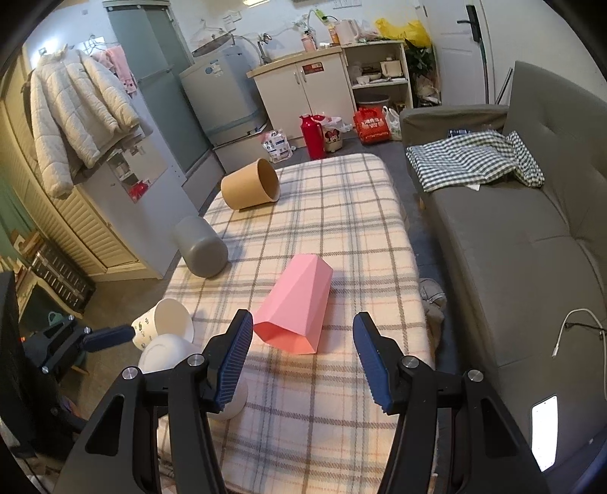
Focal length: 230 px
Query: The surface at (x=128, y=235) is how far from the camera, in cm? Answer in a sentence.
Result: The camera sees the surface at (x=128, y=235) at a depth of 102.6 cm.
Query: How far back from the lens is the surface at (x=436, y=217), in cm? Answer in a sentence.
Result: The surface at (x=436, y=217) is at a depth of 62.7 cm.
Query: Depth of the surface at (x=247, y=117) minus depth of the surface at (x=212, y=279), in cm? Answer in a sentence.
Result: The difference in camera distance, the surface at (x=247, y=117) minus the surface at (x=212, y=279), is 126.8 cm.
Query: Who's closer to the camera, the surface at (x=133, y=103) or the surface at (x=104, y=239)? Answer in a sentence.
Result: Between the surface at (x=133, y=103) and the surface at (x=104, y=239), the one more in the foreground is the surface at (x=133, y=103).
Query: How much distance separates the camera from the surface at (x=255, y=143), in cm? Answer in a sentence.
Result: The surface at (x=255, y=143) is at a depth of 178.4 cm.
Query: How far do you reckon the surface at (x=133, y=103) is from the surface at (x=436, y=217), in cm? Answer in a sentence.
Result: As the crow flies, the surface at (x=133, y=103) to the surface at (x=436, y=217) is 177.1 cm.
